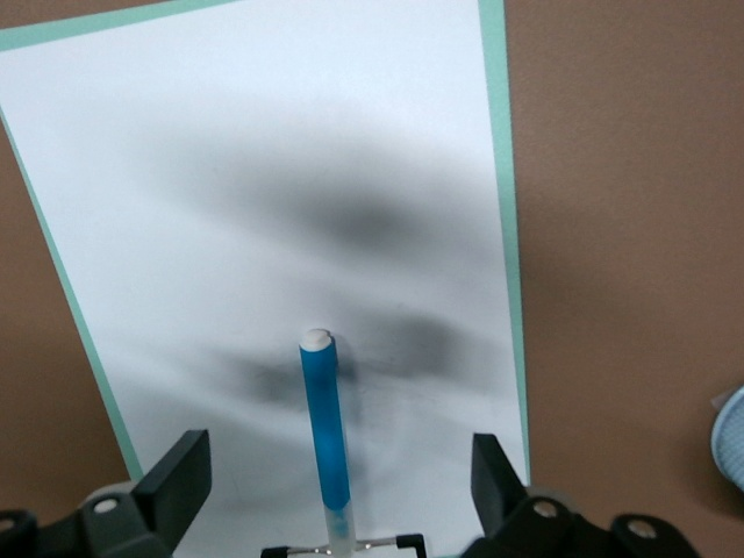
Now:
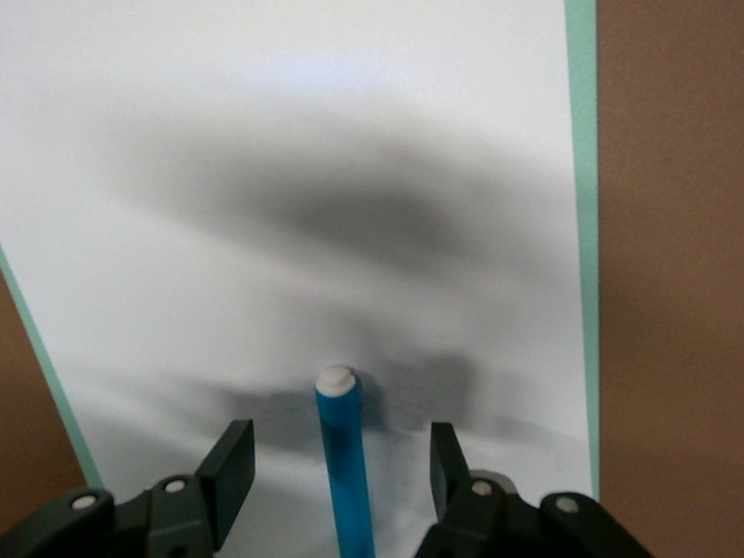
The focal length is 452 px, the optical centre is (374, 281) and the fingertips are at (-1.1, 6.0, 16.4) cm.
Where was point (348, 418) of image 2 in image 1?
[326, 372]
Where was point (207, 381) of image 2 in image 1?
[212, 343]
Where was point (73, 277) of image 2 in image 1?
[107, 258]
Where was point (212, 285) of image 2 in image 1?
[218, 264]
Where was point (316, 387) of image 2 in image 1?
[301, 345]
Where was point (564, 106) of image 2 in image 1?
[486, 129]
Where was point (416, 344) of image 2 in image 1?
[381, 310]
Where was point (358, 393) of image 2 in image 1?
[334, 351]
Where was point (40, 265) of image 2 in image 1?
[80, 249]
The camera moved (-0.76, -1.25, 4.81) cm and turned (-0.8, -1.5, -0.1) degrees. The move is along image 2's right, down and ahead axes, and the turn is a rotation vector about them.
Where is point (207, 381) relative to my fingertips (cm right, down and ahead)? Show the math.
Match in image 1: (212, 343)
Lens distortion: small
Without the rotation = (212, 343) rotated by (0.8, 1.5, 0.1) degrees = (225, 336)
Shift in y = 336 - 381 = -45 px
Pixels from centre = 336 - 281 = 55 px
Depth = (focal length · move down - pixels from centre · move ahead) / shift = (452 · (-1.25) - 55 · 4.81) / (-45) = (-565 - 264.55) / (-45) = -829.55 / (-45) = 18.4 cm
Right of the camera = (x - centre x) · depth / focal length = (207 - 374) · 18.4 / 452 = -6.8 cm
Down from the camera = (y - centre y) · depth / focal length = (381 - 281) · 18.4 / 452 = 4.1 cm
Offset = (right, down, depth) - fingertips = (-6.8, 4.1, 18.4) - (-1.1, 6.0, 16.4) = (-5.7, -1.9, 2.0) cm
Would the fingertips close on that exact spot? no
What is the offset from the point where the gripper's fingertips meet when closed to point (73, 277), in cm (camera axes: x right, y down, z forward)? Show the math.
Match in image 1: (107, 258)
Lens distortion: small
Without the rotation = (107, 258) rotated by (0.8, 1.5, 0.1) degrees = (123, 252)
Shift in x = 123 - 73 = 50 px
Pixels from centre = 123 - 374 = -251 px
Depth = (focal length · move right - pixels from centre · move ahead) / shift = (452 · (-0.76) - (-251) · 4.81) / 50 = (-343.52 - (-1207.31)) / 50 = 863.79 / 50 = 17.3 cm
Right of the camera ≈ -11.7 cm
Down from the camera ≈ -0.2 cm
Offset = (right, down, depth) - fingertips = (-11.7, -0.2, 17.3) - (-1.1, 6.0, 16.4) = (-10.6, -6.2, 0.9) cm
Would the fingertips close on that exact spot? no
